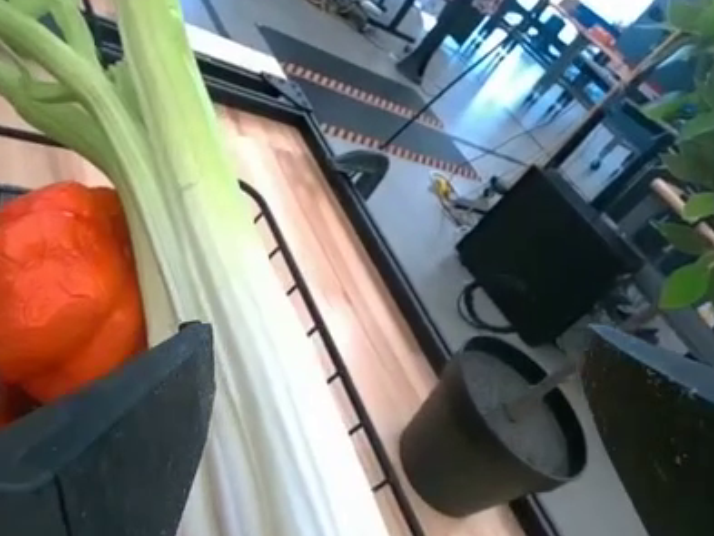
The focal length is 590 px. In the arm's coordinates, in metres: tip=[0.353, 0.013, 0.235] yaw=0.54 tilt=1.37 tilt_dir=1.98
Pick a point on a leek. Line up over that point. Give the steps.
Leek: at (280, 507)
Going straight down, the gripper lands: below the picture
Error right in the picture ~ 0.014 m
Error up in the picture ~ 0.013 m
Picture right, in the arm's axes = (cos(yaw), sin(yaw)) = (cos(0.54), sin(0.54)) = (0.858, 0.514)
Picture up, in the arm's axes = (-sin(yaw), cos(yaw)) = (-0.514, 0.858)
Move = error right * picture right + error up * picture up = 0.014 * (0.858, 0.514) + 0.013 * (-0.514, 0.858) = (0.005, 0.018) m
New position = tip + move = (0.353, 0.013) + (0.005, 0.018) = (0.358, 0.031) m
Length of the move = sqrt(0.005**2 + 0.018**2) = 0.019 m
Already lined up (within 0.02 m)? 0.019 < 0.02, so yes
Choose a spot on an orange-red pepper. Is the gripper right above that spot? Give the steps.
Orange-red pepper: at (39, 287)
Going straight down, the gripper lands: below the picture
Error right in the picture ~ -0.072 m
Error up in the picture ~ 0.063 m
Picture right, in the arm's axes = (cos(yaw), sin(yaw)) = (cos(0.54), sin(0.54)) = (0.858, 0.514)
Picture up, in the arm's axes = (-sin(yaw), cos(yaw)) = (-0.514, 0.858)
Move = error right * picture right + error up * picture up = -0.072 * (0.858, 0.514) + 0.063 * (-0.514, 0.858) = (-0.094, 0.017) m
New position = tip + move = (0.353, 0.013) + (-0.094, 0.017) = (0.259, 0.030) m
Length of the move = sqrt((-0.094)**2 + 0.017**2) = 0.096 m
Lined up (within 0.02 m)? 0.096 >= 0.02, so no
